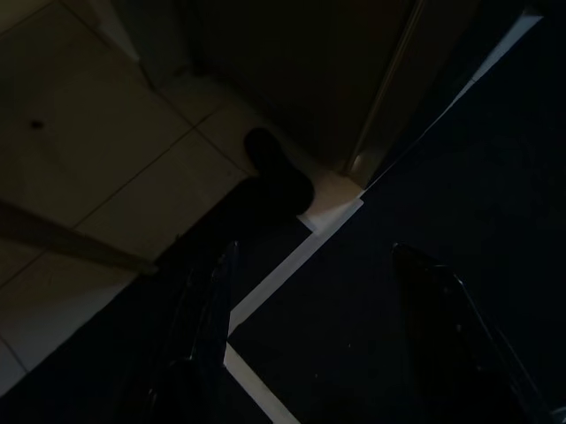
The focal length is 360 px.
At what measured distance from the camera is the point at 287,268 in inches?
28.83

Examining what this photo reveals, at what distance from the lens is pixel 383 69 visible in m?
0.45

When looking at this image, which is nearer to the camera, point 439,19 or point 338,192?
point 439,19

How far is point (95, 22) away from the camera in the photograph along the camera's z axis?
0.94 metres

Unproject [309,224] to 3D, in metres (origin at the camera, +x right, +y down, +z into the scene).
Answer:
(0.048, 0.027, 0.762)

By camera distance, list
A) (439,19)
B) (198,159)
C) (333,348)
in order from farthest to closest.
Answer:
(198,159) > (333,348) > (439,19)

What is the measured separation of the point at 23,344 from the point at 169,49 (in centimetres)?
69.2

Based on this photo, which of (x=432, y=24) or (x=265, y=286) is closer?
(x=432, y=24)

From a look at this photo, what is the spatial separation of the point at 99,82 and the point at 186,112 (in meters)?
0.24

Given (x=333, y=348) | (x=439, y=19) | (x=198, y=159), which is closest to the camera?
(x=439, y=19)

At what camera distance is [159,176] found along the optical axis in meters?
0.81

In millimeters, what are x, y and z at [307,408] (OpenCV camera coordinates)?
(38, 359, 652)

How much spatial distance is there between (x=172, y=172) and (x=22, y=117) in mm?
407

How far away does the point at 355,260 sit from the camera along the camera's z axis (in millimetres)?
739

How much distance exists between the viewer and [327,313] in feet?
2.31

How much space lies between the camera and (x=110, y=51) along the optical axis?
909mm

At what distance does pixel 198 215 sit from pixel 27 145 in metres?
0.46

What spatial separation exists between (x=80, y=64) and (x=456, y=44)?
89.5cm

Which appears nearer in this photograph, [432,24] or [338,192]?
[432,24]

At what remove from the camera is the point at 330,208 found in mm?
775

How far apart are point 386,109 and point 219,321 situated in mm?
483

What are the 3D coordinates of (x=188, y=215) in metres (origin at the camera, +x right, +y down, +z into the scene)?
(-0.210, 0.006, 0.773)

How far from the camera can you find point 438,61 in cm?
39.0
